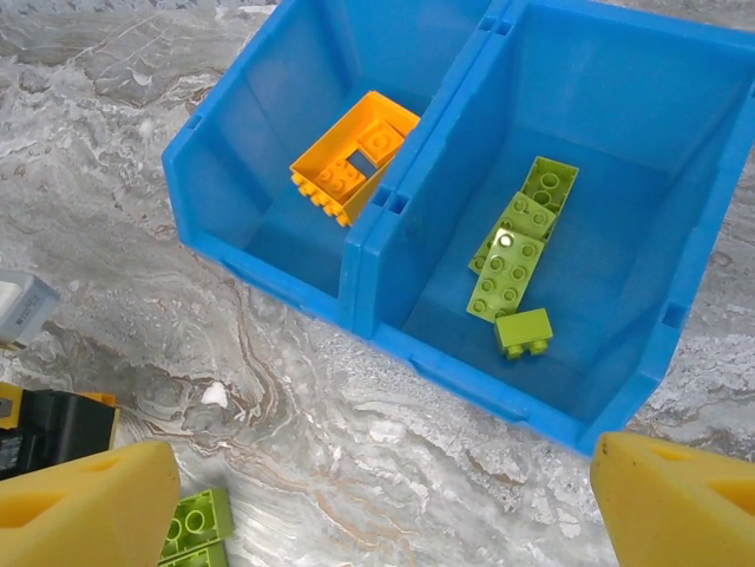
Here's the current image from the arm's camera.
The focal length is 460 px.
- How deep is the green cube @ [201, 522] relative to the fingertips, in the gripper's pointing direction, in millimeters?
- Approximately 139 mm.
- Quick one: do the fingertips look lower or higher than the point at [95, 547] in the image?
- In the image, the fingertips appear higher than the point at [95, 547].
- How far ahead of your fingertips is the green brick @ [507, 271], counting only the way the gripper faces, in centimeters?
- Looks like 21.4 cm.
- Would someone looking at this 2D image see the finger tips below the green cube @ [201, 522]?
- No.
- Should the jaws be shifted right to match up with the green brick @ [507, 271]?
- yes
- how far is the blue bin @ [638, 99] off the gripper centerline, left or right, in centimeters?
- 17.2 cm right or so.
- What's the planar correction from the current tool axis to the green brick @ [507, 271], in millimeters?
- Move the gripper 86 mm right and 52 mm down.
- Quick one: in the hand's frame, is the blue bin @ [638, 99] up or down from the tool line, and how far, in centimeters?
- The TCP, moving up or down in gripper coordinates to center on the blue bin @ [638, 99], needs to go 5.3 cm up.
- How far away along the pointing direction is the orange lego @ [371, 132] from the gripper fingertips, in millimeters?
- Approx. 343 mm.
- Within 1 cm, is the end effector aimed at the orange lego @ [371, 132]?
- no
